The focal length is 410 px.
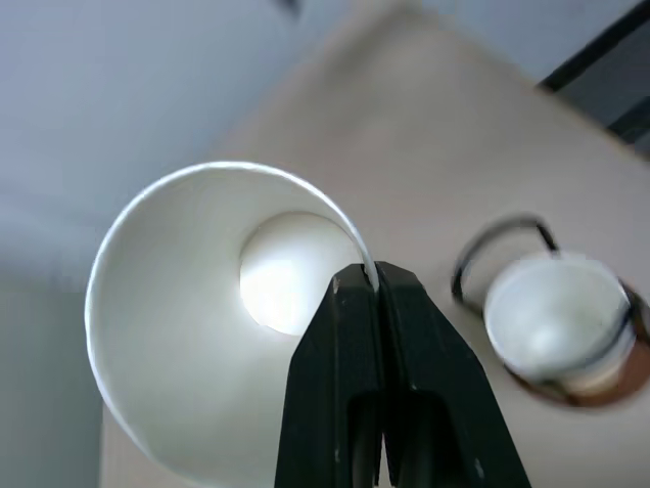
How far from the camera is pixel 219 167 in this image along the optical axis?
8.5 centimetres

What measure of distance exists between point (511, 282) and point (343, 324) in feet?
0.73

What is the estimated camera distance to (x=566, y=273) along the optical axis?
0.799 feet

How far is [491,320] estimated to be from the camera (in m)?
0.26

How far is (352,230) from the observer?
0.09 meters

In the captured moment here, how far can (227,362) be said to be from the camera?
133 mm

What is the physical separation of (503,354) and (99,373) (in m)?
0.24

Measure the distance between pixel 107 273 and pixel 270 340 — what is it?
7.1cm

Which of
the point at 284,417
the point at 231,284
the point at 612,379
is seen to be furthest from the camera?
the point at 612,379

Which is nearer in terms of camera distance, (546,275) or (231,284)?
(231,284)

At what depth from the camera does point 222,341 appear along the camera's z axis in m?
0.14

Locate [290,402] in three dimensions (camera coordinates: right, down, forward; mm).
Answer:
(-5, 24, 60)

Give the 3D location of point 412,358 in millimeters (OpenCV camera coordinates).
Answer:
(14, 18, 63)

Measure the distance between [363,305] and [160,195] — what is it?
0.05 m

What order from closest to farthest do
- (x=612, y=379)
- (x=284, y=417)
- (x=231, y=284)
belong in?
(x=284, y=417) → (x=231, y=284) → (x=612, y=379)

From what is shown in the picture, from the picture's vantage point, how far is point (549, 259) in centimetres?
24.5

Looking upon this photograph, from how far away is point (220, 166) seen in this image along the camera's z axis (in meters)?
0.08

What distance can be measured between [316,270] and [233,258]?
3.1cm

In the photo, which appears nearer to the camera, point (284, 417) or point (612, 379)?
point (284, 417)

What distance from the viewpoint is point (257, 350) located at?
0.469ft

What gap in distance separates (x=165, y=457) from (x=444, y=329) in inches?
2.57

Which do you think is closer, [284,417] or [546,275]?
[284,417]

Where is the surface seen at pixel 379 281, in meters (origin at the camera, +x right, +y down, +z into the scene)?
(0.011, 0.008, 0.082)
